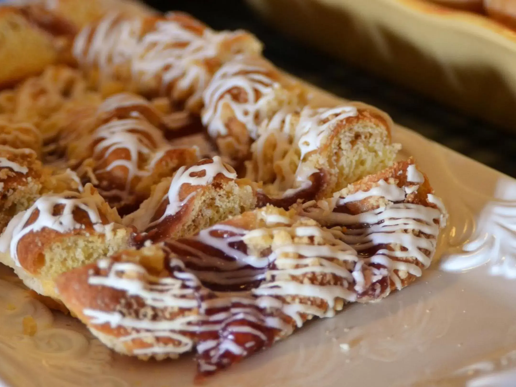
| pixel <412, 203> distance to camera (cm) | 30.9 |
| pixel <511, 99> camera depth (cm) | 37.8 |
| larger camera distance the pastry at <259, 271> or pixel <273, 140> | pixel <273, 140> |
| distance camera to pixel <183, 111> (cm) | 40.0 |
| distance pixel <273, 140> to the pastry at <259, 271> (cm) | 7.4 |
